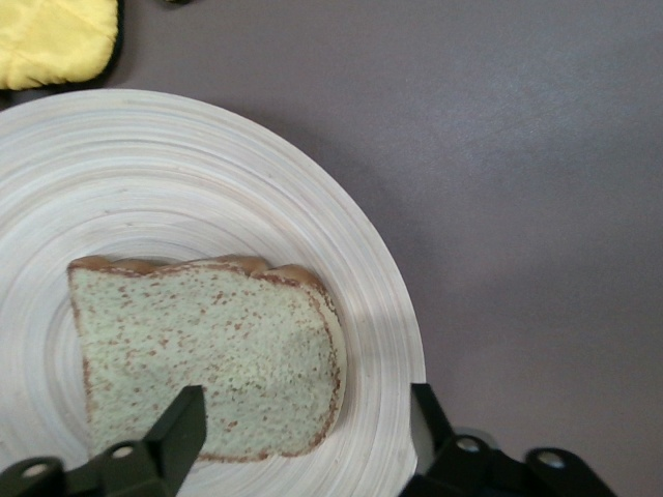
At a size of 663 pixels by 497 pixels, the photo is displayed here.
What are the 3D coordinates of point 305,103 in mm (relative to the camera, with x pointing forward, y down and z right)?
(223, -82, -16)

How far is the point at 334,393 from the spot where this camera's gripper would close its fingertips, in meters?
0.044

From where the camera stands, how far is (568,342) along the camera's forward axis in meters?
0.236

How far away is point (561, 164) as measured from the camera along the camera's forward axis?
224 mm

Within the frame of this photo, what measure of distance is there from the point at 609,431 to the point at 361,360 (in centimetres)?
16.5

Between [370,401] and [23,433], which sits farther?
[23,433]

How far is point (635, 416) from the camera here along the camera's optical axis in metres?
0.240

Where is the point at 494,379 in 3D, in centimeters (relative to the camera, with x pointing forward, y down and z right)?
(23.9, 7.8, 9.6)

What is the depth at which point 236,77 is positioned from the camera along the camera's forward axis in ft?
0.727

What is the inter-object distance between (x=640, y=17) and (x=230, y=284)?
259 millimetres

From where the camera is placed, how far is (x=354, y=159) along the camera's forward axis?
8.91 inches

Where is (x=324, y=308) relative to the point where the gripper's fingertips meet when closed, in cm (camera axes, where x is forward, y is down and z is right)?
(3.5, -3.1, 0.6)

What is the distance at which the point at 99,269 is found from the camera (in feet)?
0.661

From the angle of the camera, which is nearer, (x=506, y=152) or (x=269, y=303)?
(x=269, y=303)

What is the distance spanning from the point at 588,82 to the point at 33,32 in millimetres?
293

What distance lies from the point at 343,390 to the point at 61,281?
0.168 m

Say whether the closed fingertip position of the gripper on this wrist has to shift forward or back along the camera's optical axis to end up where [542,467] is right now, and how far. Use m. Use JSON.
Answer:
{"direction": "back", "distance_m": 0.068}

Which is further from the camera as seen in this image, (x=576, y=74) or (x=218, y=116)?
(x=576, y=74)

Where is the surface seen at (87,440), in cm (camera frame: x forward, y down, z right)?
(24.0, 11.5, -14.9)

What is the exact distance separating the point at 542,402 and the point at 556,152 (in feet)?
0.485

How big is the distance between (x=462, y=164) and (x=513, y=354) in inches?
4.59

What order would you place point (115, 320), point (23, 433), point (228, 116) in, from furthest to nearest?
point (23, 433) → point (115, 320) → point (228, 116)

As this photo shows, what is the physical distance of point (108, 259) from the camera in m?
0.221

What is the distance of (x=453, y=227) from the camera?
22.9cm

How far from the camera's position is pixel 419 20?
0.710 ft

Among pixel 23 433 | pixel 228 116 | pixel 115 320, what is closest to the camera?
pixel 228 116

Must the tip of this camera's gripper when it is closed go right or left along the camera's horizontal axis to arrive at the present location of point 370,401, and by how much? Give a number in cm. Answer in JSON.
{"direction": "right", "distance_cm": 3.0}
